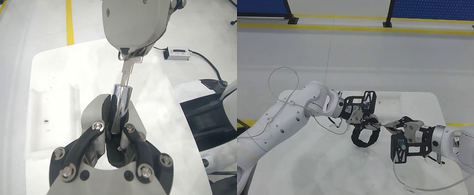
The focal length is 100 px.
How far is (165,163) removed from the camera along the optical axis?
7.1 cm

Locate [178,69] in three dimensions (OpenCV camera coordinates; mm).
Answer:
(684, -321, 1248)

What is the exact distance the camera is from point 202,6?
1.74 m

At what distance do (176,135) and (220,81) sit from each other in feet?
2.32

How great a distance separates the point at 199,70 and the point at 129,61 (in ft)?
4.85

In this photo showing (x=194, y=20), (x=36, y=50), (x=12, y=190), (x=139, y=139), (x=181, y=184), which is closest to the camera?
(x=139, y=139)

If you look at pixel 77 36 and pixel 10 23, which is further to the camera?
pixel 10 23

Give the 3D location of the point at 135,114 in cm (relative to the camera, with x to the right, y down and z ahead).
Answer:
(1.8, 1.9, 11.1)

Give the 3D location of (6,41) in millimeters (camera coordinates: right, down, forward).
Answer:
(-1811, -929, 1426)

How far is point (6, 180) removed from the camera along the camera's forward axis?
0.71 m

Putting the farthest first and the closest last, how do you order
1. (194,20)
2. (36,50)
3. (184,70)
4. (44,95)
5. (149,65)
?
(194,20) → (36,50) → (184,70) → (149,65) → (44,95)

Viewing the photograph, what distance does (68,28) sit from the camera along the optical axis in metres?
1.51

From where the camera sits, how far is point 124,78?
10.9cm

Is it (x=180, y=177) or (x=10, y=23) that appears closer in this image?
(x=180, y=177)

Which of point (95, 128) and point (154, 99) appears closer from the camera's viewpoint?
point (95, 128)

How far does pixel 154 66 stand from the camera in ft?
1.56

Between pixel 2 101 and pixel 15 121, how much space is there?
360 millimetres

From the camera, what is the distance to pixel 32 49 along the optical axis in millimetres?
1344

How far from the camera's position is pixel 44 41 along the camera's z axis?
4.601ft

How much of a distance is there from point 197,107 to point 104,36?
1368mm

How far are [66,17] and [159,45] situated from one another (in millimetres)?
1541

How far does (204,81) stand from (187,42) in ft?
2.99

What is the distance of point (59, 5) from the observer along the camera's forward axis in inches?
70.34
